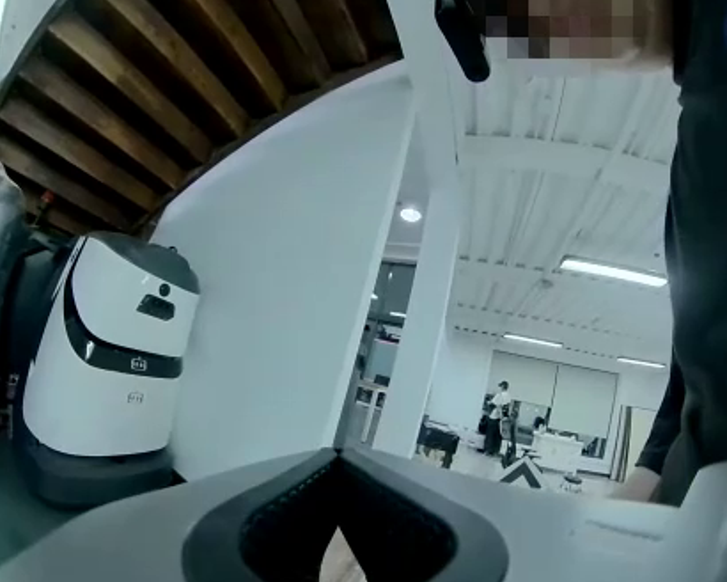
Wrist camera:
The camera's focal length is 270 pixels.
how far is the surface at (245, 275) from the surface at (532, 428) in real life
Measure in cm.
601.4
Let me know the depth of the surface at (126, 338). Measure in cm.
72.0
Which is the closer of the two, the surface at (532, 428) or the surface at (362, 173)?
surface at (362, 173)
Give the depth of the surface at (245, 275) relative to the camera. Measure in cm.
116.3
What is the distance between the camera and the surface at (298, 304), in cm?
101.9
